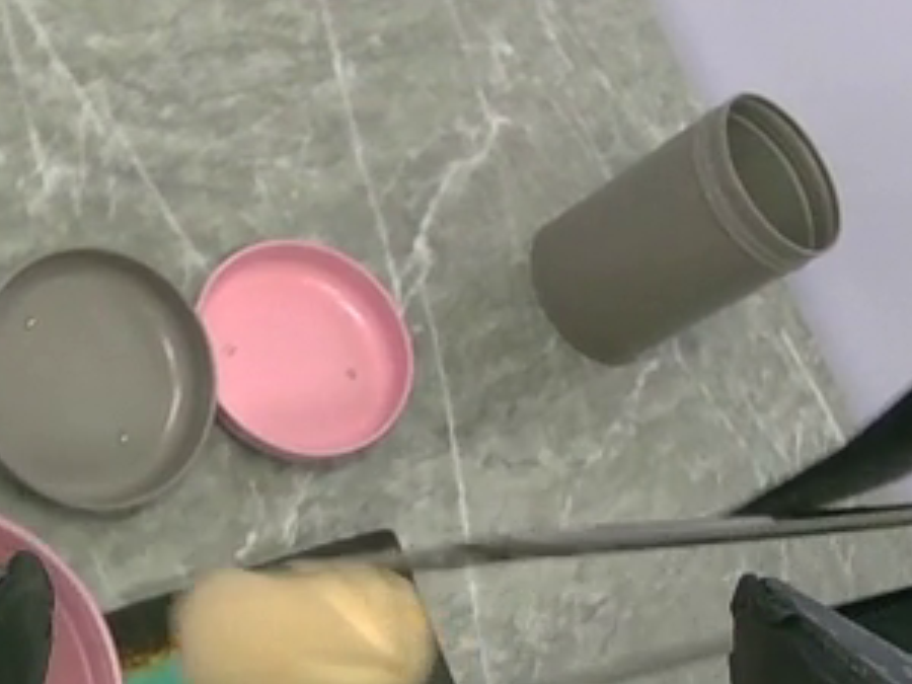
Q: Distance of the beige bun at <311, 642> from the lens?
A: 228mm
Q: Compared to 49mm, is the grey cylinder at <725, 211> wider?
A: yes
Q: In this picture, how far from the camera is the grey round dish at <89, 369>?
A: 520mm
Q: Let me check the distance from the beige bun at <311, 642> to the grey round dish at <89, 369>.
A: 327mm
